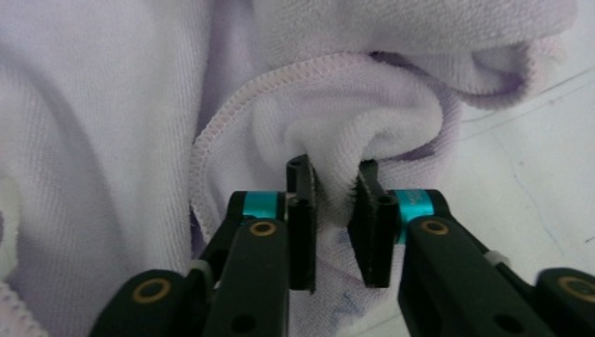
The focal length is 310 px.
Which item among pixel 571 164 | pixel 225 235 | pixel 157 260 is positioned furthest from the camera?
pixel 571 164

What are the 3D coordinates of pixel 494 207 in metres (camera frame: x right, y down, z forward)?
(0.078, 0.015, 0.120)

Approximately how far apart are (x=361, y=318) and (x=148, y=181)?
0.08m

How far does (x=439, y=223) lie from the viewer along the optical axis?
0.07 meters

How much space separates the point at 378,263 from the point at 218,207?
0.06 meters

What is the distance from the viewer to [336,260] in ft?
0.31

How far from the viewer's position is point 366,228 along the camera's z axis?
0.263ft

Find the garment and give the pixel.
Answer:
(337, 120)

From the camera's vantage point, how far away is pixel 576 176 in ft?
0.40

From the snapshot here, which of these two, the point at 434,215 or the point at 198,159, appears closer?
the point at 434,215

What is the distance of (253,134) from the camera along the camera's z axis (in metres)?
0.11

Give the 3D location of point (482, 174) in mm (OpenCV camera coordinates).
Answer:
(74, 3, 122)

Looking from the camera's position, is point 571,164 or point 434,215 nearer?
point 434,215

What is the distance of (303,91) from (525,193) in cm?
9.7

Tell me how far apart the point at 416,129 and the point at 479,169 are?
1.85 inches

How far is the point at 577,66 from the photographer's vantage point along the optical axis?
0.13m

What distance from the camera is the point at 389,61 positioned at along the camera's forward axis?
0.10 metres

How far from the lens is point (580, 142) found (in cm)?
12.3
